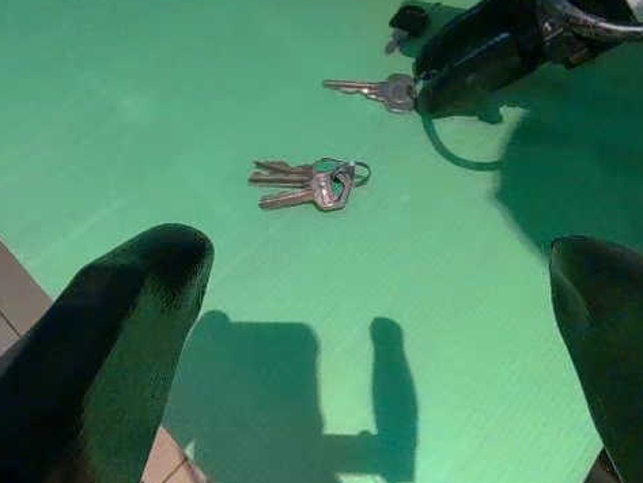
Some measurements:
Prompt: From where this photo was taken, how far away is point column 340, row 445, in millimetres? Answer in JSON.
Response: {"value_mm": 209}

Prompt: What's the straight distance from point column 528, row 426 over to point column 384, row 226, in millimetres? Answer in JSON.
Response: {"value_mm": 99}

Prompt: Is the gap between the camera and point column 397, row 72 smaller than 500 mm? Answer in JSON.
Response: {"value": true}

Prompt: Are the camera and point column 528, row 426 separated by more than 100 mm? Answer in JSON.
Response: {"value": true}

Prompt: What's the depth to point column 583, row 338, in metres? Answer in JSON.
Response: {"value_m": 0.090}

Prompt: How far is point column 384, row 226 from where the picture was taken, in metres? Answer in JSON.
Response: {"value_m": 0.251}

